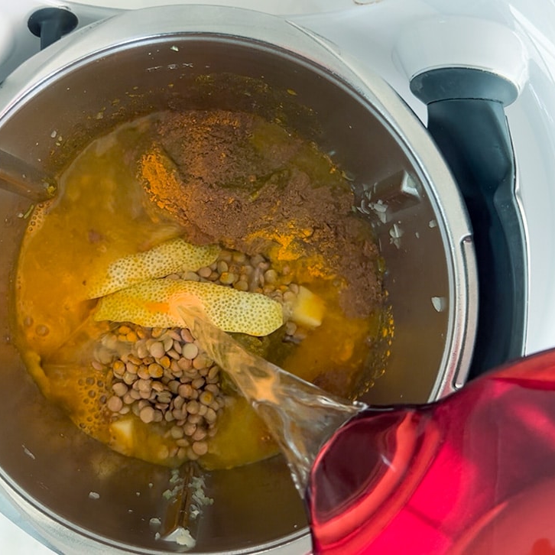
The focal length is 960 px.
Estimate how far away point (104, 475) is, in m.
0.388
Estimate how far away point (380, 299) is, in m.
0.382
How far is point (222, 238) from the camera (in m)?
0.397
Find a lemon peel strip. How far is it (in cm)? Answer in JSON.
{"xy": [212, 298], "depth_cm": 38.8}
